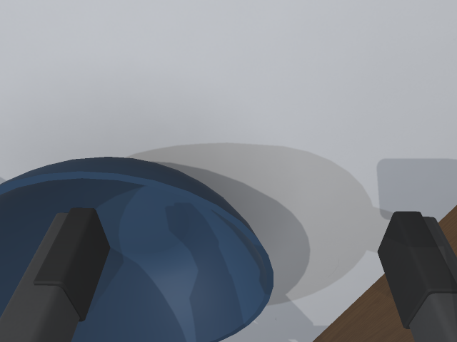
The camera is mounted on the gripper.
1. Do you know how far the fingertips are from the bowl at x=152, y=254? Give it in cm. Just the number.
9.9
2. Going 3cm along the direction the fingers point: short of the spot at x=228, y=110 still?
yes
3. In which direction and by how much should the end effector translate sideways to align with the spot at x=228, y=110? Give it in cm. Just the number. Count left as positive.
+0.6
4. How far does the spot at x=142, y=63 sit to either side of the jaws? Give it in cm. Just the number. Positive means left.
+4.0
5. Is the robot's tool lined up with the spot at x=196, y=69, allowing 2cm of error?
no
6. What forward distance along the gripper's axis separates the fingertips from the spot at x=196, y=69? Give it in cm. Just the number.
4.9
